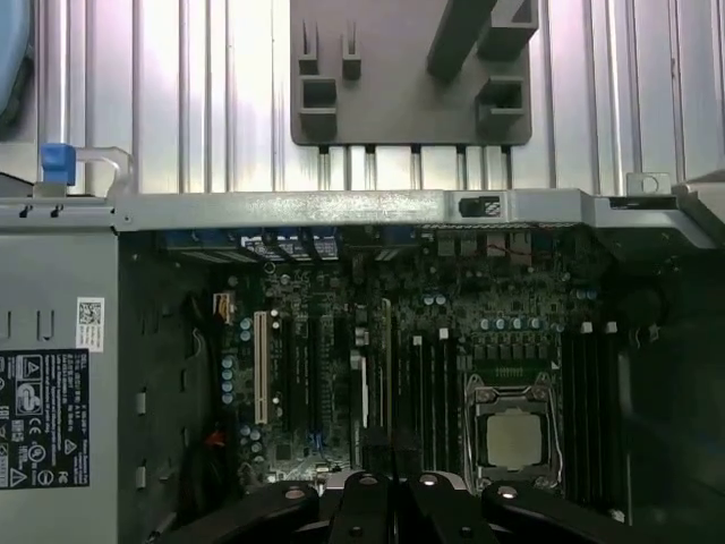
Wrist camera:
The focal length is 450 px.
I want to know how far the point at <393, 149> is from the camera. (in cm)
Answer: approx. 38.6 centimeters
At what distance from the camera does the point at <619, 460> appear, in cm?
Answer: approx. 36.0 centimeters
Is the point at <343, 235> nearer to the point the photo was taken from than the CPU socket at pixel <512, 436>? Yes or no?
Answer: yes
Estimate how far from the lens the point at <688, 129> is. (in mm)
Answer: approx. 397 millimeters
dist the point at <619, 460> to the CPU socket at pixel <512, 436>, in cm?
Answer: approx. 9.3 centimeters
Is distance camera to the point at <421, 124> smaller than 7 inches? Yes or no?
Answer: no
